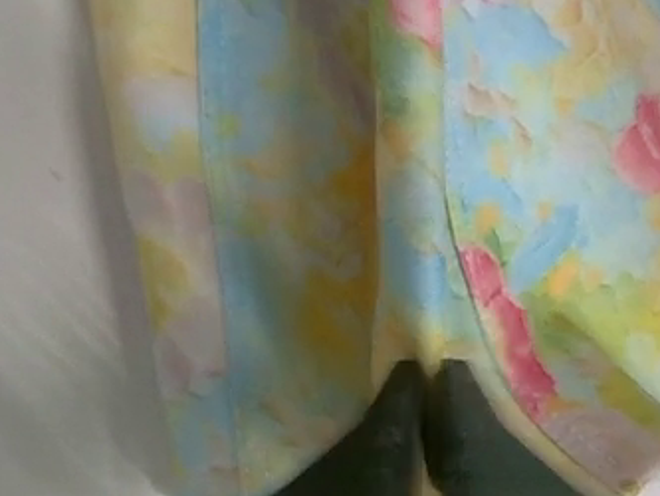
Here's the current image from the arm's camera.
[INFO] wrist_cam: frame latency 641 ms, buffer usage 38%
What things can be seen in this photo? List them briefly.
Patterned fabric, dark gripper fingers, a pale surface
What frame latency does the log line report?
The log line reports a frame latency of 641 ms.
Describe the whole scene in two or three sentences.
A piece of fabric with a soft, painterly pattern in blue, yellow, green and pink fills most of the view, with folds or seams running down it. Two dark gripper fingertips reach in from the bottom edge, close to the fabric. A plain, pale surface shows on the left.
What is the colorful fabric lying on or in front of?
A plain, pale surface
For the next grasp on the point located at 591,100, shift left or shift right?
right
